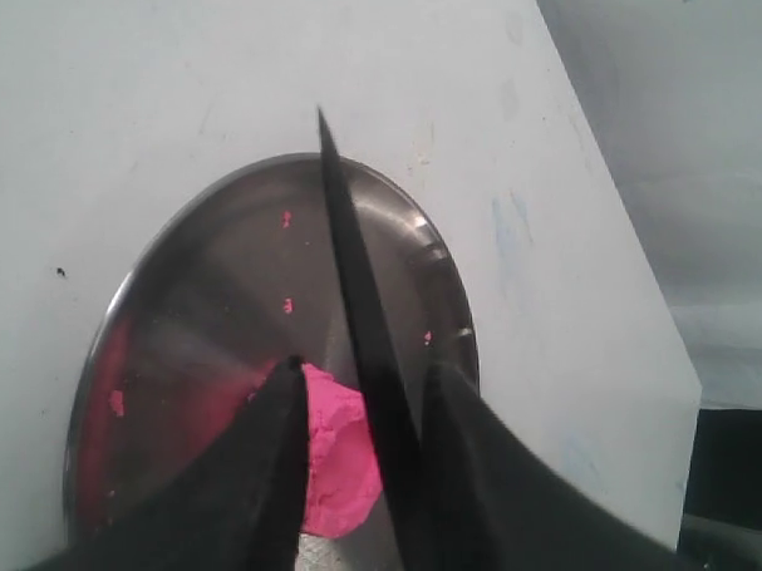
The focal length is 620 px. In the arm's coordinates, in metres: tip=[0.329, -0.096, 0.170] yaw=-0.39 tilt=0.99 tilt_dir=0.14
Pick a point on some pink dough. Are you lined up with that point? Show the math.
Pink dough: at (344, 486)
Going straight down, the gripper lands at: (11, 356)
Gap right in the image ≈ 0.124 m
Gap up in the image ≈ -0.065 m
Image right, in the arm's axes = (cos(yaw), sin(yaw)) = (cos(-0.39), sin(-0.39)) = (0.925, -0.380)
Image up, in the arm's axes = (-sin(yaw), cos(yaw)) = (0.380, 0.925)
Move = gap right × image right + gap up × image up = 0.124 × (0.925, -0.380) + (-0.065) × (0.380, 0.925) = (0.090, -0.107) m
New position = tip + move = (0.329, -0.096) + (0.090, -0.107) = (0.419, -0.203) m
Length of the move = √(0.090² + (-0.107)²) = 0.140 m
Lined up (within 0.02 m)? 0.140 ≥ 0.02, so no
